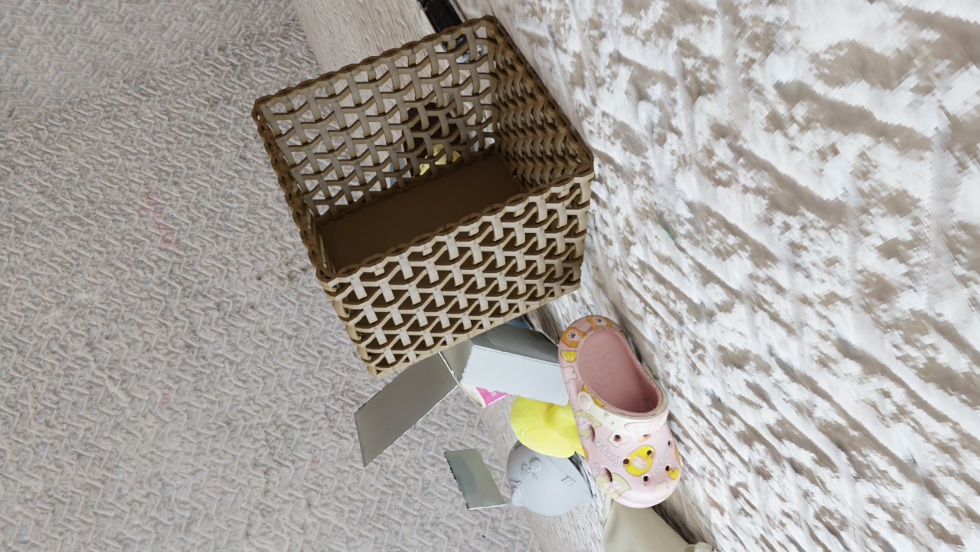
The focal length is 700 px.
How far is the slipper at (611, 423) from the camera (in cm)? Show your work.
Edges: (596, 315), (647, 507)
Real size across the view ≈ 19.2 cm
Size in pixels = sqrt((647 - 596)^2 + (507 - 315)^2) = 199 px
Distance from the camera = focal length * real size / size in pixels = 700 * 19.2 / 199 = 67.5 cm
